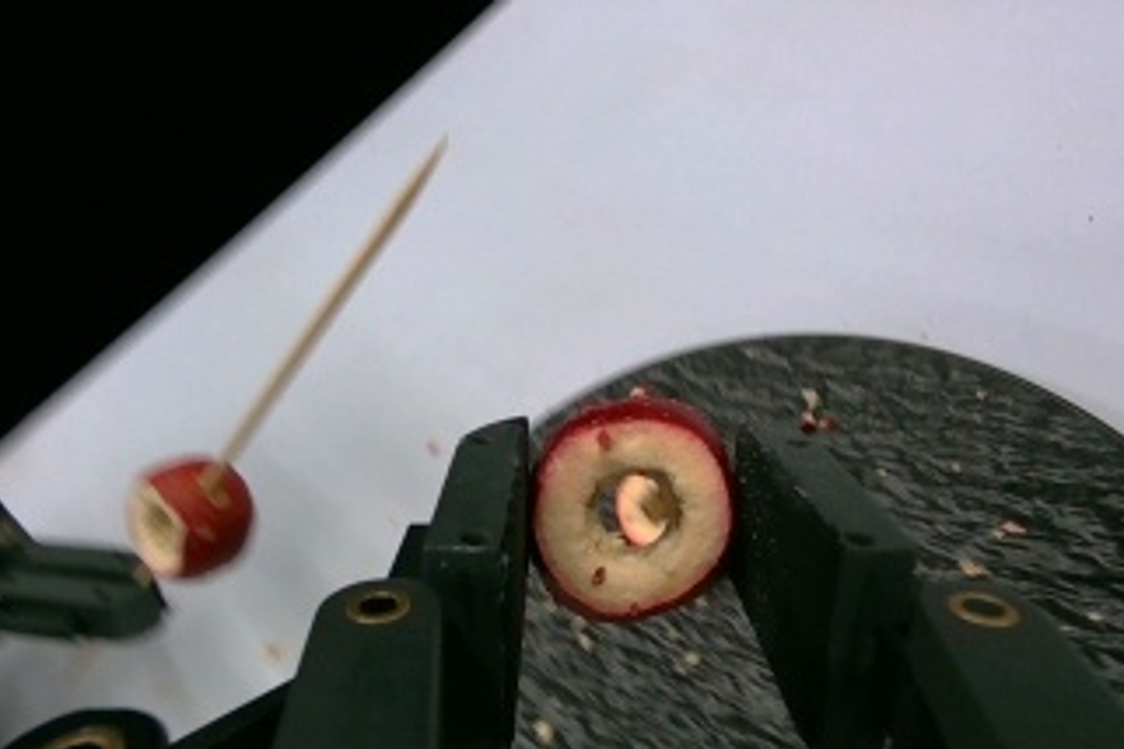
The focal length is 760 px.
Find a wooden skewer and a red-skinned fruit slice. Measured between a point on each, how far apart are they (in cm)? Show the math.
Wooden skewer: at (404, 201), depth ≈ 41.2 cm
Red-skinned fruit slice: at (632, 505), depth ≈ 9.9 cm
Gap across the image ≈ 16.2 cm
Depth gap = 41.2 − 9.9 = 31.3 cm
Straight-line distance = √(gap across the image² + depth gap²) = √(16.2² + 31.3²) = 35.2 cm
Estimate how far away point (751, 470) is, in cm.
9.7
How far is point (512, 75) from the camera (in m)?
0.446
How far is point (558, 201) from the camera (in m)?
0.351
